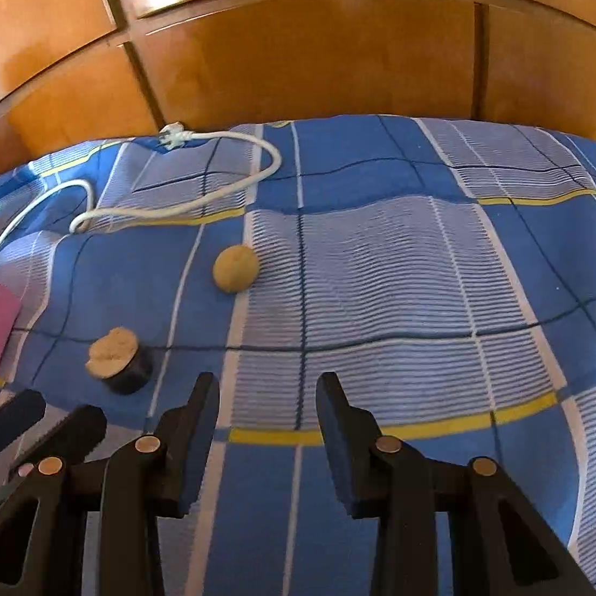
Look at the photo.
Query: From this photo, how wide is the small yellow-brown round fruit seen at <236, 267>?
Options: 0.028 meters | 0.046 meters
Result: 0.028 meters
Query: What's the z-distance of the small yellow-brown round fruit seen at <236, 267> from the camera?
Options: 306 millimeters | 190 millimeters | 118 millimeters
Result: 190 millimeters
